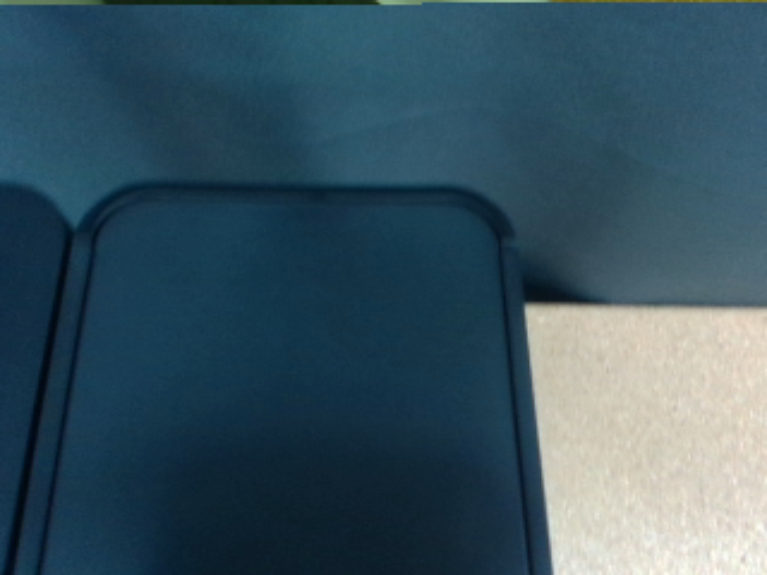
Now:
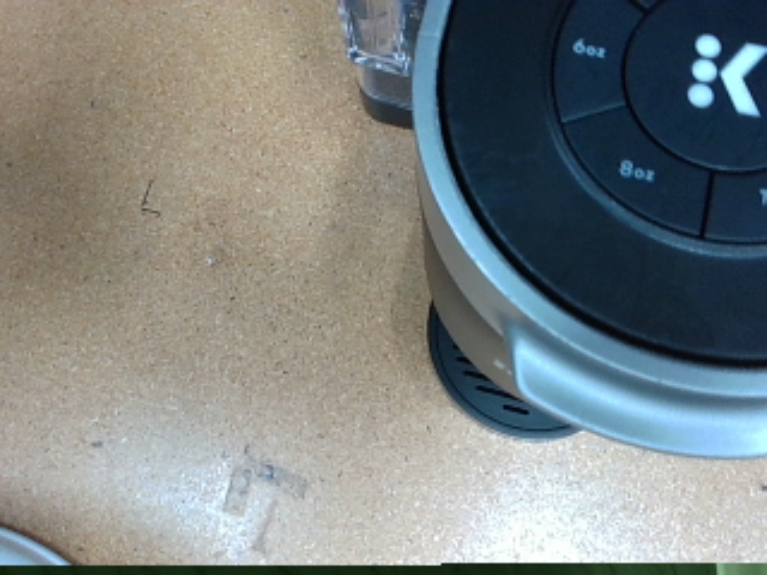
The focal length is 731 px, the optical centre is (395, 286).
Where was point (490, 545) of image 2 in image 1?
out of view
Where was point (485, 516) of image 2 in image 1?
out of view
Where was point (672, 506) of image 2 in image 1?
out of view
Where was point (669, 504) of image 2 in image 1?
out of view
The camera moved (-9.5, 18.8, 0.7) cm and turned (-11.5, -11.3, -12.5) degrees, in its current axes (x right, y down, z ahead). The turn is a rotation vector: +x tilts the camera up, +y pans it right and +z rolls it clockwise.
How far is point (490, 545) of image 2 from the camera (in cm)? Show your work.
Same point in image 1: out of view, so can't triangulate
Depth by eye ~ 41.5 cm
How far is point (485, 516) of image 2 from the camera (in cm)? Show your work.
Same point in image 1: out of view, so can't triangulate
Depth by eye ~ 41.9 cm
